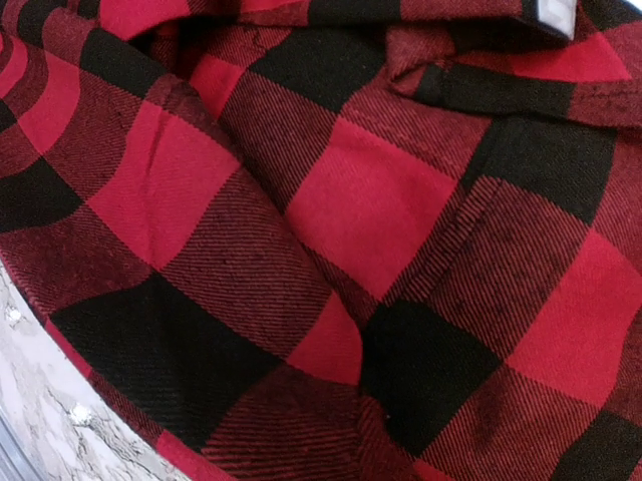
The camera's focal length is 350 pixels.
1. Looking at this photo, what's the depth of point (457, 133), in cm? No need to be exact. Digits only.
9
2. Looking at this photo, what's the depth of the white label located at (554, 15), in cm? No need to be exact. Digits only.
7
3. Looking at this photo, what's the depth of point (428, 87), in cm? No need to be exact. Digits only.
9
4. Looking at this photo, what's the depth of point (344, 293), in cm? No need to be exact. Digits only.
10
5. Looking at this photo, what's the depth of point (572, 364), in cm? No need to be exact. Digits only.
7
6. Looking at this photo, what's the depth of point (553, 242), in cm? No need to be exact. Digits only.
7
